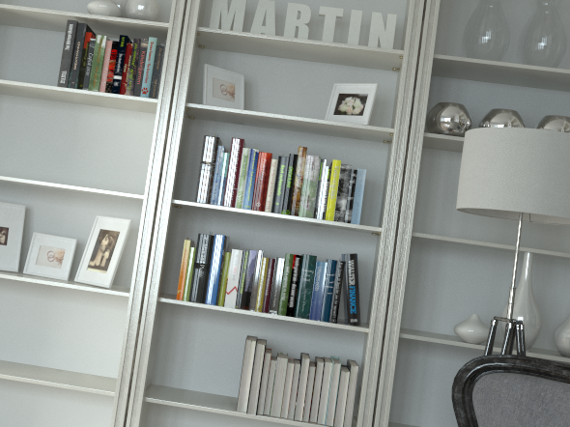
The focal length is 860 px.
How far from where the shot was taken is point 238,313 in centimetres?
383

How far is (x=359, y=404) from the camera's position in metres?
3.47

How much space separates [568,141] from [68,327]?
226 centimetres

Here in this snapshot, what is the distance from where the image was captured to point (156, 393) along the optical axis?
11.8ft

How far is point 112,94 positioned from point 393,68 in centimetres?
124

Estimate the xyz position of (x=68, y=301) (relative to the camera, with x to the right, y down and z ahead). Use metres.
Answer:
(-0.98, 0.40, 3.83)

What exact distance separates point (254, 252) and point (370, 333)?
565 millimetres

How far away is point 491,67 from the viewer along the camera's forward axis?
3597mm

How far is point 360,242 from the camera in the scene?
385cm

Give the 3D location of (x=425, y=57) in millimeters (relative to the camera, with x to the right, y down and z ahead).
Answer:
(566, -632, 3512)

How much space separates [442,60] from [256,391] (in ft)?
5.09

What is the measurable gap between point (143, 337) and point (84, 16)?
4.50ft

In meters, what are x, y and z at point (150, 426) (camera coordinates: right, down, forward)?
(-0.60, 0.95, 3.81)

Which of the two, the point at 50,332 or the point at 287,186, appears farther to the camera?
the point at 50,332

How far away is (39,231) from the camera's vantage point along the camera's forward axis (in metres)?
3.85

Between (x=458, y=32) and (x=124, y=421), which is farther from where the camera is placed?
(x=458, y=32)

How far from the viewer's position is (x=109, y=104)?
12.4 ft

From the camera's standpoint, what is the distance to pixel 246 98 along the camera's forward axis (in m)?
3.88

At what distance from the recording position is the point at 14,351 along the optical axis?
3819mm

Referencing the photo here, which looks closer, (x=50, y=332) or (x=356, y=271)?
(x=356, y=271)

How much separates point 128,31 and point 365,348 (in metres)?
1.72
